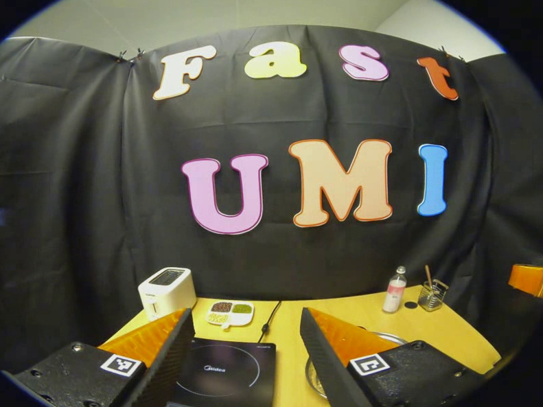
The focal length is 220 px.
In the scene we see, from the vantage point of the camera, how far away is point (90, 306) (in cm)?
52.2

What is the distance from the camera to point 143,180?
0.715m

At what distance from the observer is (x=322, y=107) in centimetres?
64.0

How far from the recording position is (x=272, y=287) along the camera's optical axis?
0.713 m

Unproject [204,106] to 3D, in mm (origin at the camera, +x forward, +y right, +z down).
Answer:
(674, -222, -393)

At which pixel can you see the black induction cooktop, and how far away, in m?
(222, 375), 0.311 m

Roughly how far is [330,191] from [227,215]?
34.0cm

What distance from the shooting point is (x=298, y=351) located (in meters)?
0.443

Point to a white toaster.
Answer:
[166, 291]

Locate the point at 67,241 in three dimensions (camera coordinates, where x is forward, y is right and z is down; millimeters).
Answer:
(486, -678, 133)

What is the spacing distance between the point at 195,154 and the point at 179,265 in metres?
0.464

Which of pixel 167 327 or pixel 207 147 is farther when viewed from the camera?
pixel 207 147

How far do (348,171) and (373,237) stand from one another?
26.0cm

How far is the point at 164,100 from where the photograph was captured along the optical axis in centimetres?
68.6

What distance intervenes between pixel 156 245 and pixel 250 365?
59.0cm

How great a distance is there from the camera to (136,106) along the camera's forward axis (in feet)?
2.287

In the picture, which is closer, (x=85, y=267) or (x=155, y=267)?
(x=85, y=267)

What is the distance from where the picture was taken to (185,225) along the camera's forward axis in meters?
0.715
